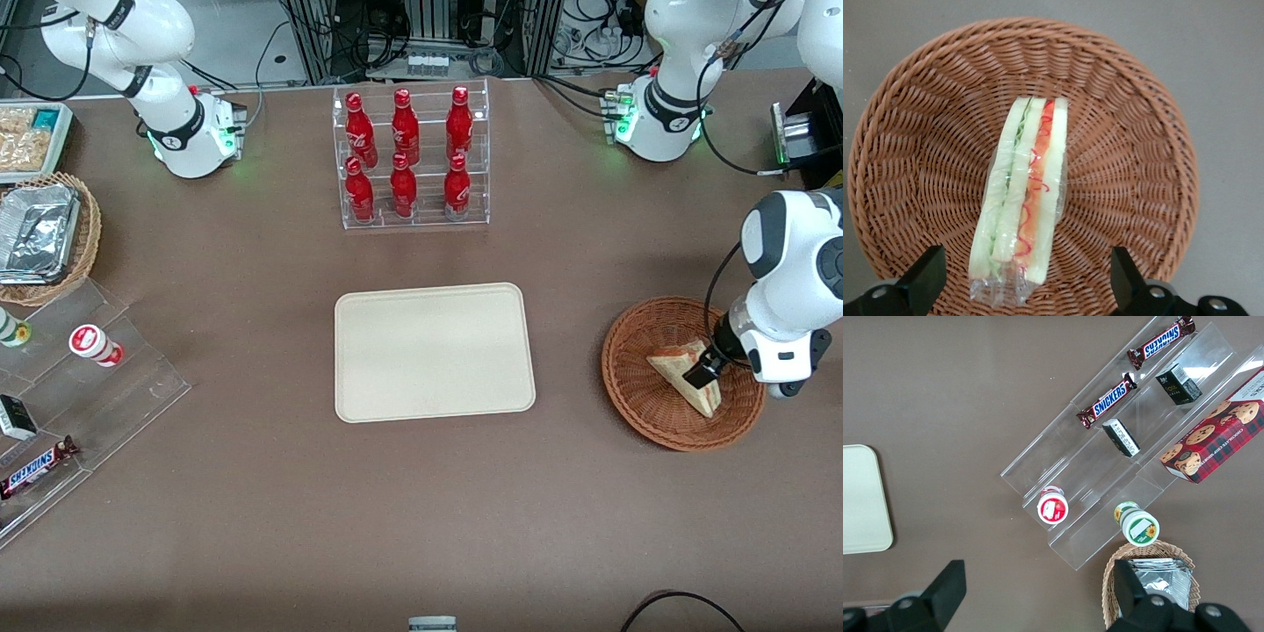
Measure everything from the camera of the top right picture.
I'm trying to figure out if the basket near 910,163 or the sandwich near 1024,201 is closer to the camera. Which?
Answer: The sandwich.
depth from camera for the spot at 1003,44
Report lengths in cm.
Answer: 22.3 cm.
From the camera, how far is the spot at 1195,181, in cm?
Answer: 23.2 cm.
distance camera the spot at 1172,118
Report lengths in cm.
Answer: 22.5 cm.
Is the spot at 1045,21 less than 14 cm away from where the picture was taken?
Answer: No.
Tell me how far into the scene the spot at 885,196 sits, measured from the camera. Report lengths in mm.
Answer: 252 mm.
